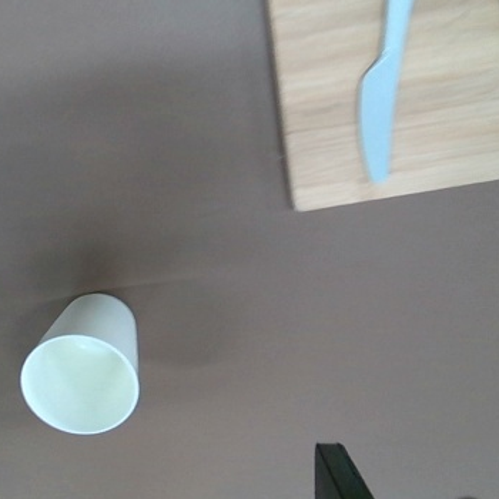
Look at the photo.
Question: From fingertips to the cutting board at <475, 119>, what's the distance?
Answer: 31.0 cm in a straight line.

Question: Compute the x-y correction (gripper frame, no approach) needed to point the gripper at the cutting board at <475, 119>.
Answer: Move the gripper 19.8 cm to the right and 12.3 cm up.

